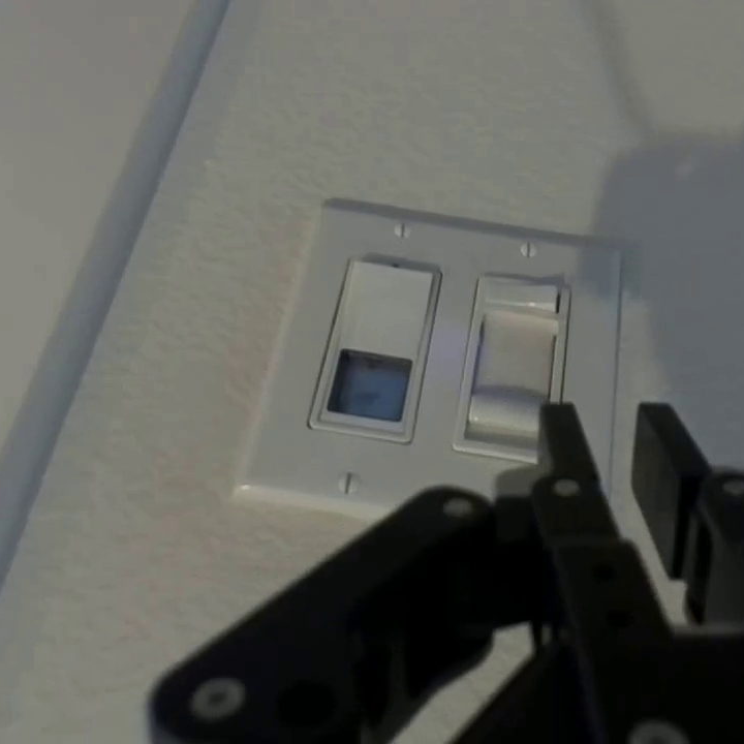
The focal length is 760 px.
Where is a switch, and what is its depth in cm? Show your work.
Pixel: (517, 329)
Endpoints: (466, 361), (560, 375)
Apparent span = √((560 - 466)² + (375 - 361)²) = 95 px
Physical span ≈ 3.1 cm
Distance from the camera = focal length · physical span / apparent span = 760 · 3.1 / 95 = 24.8 cm
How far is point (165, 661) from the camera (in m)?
0.210
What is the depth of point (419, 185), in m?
0.290
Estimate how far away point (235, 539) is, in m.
0.226
